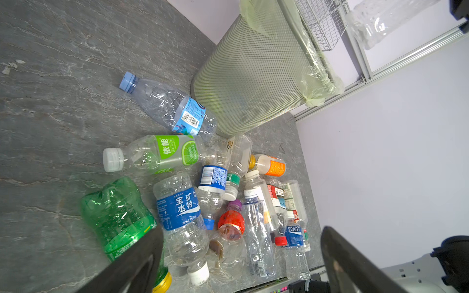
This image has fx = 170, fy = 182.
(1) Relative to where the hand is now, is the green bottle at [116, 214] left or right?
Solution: Left
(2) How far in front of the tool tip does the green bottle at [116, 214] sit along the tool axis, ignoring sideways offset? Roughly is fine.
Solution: 8 cm
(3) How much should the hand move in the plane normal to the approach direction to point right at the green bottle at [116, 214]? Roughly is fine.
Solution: 15 cm left; 7 cm down
